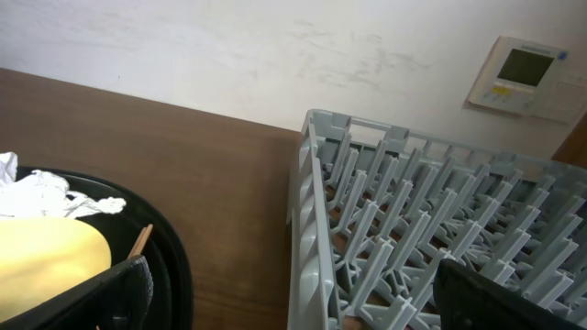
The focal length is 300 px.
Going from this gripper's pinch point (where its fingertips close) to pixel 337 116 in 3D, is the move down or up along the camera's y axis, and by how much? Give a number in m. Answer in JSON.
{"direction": "up", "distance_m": 0.108}

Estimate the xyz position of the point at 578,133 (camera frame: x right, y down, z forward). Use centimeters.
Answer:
(57.4, -6.2, 59.0)

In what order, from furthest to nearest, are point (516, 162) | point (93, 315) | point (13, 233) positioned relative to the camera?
1. point (516, 162)
2. point (13, 233)
3. point (93, 315)

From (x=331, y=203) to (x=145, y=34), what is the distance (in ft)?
1.499

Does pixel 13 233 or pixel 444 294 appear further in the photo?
pixel 13 233

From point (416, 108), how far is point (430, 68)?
0.261 feet

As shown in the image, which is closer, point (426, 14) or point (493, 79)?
point (426, 14)

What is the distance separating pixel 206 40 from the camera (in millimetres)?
546

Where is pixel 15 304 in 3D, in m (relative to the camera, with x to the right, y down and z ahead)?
(-0.206, 0.105, 0.221)

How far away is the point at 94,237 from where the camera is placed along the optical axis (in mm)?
233

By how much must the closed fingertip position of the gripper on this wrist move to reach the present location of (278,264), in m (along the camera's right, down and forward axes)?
(-0.013, 0.071, 0.218)

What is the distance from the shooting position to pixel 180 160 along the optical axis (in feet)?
1.453

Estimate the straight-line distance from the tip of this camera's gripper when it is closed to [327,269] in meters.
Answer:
0.100

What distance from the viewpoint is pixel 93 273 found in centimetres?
22.4

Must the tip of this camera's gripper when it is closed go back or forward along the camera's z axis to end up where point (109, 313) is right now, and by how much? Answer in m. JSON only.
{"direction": "back", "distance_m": 0.020}

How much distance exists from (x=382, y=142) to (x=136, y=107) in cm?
45.3

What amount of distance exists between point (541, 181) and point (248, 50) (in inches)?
21.55

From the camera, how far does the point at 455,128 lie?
61.0 centimetres

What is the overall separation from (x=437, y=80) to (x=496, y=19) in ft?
0.427

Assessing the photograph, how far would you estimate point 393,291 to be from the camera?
291 mm

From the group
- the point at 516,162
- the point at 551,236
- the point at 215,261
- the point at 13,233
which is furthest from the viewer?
the point at 516,162

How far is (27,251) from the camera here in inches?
9.17

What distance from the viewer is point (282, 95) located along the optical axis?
591 mm

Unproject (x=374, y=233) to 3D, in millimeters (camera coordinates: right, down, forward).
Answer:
(106, 87, 376)

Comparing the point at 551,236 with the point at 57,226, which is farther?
the point at 551,236

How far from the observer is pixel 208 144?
1.645 ft

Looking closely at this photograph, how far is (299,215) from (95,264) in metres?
0.169
